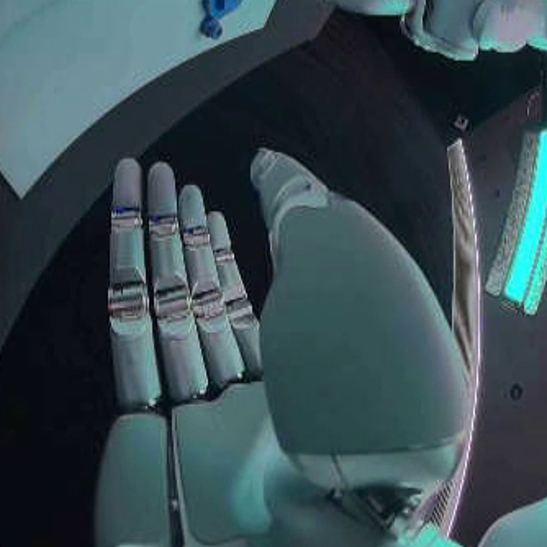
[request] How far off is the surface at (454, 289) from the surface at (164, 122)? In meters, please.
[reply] approx. 1.852 m
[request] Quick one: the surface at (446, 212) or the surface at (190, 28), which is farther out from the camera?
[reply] the surface at (446, 212)
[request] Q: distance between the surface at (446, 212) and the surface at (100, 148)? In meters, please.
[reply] approx. 2.122 m
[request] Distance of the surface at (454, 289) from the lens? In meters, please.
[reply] approx. 1.321 m
